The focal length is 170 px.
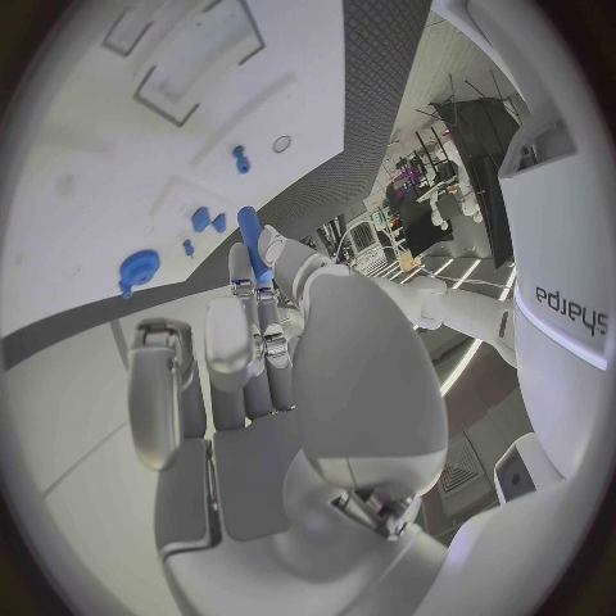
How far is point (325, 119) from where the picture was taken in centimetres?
15.9

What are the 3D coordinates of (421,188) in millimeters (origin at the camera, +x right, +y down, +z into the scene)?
(1621, -1297, 1795)

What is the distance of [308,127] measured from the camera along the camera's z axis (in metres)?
0.160

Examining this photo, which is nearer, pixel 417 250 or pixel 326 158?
pixel 326 158

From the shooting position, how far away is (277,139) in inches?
6.09

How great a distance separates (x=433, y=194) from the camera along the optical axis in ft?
5.794

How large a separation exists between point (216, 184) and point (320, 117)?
0.135m

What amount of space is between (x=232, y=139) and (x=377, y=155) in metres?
0.320

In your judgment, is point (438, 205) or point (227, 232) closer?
point (227, 232)

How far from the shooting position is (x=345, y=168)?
303 mm

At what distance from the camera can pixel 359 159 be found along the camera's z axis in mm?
288

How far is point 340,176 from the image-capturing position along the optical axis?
325mm

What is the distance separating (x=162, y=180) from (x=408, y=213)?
114.66 inches

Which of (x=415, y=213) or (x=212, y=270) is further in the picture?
(x=415, y=213)

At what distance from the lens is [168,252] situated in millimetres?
218

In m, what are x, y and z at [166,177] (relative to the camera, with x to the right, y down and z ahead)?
(-0.128, -0.098, 0.116)

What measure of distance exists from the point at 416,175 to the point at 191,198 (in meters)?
2.630

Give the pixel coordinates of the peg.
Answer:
[250,239]
